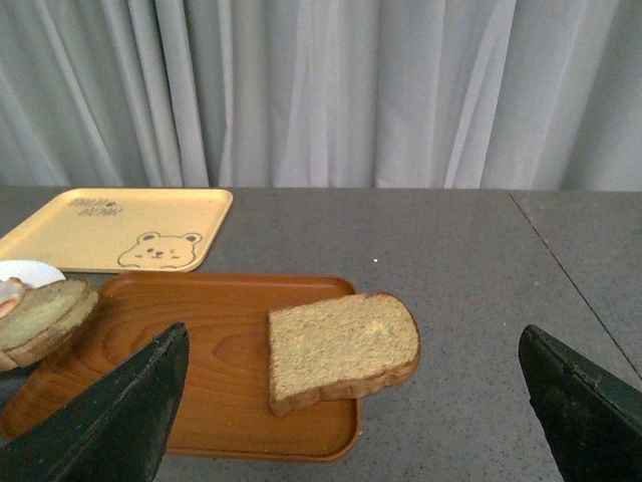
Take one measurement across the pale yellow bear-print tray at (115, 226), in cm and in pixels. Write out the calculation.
Physical size ≈ 32.1 cm
Edge pixels: (11, 230), (218, 231)
Size in pixels = √((218 − 11)² + (231 − 230)²) = 207 px
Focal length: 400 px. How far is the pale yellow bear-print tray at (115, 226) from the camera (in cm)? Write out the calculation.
Distance from the camera = focal length × physical size / size in pixels = 400 × 32.1 / 207 = 62.0 cm
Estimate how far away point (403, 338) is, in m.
0.37
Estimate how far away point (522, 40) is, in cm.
56.3
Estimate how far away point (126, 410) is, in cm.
7.2
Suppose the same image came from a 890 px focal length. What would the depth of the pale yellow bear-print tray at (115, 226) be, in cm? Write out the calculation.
Distance from the camera = focal length × physical size / size in pixels = 890 × 32.1 / 207 = 138.0 cm
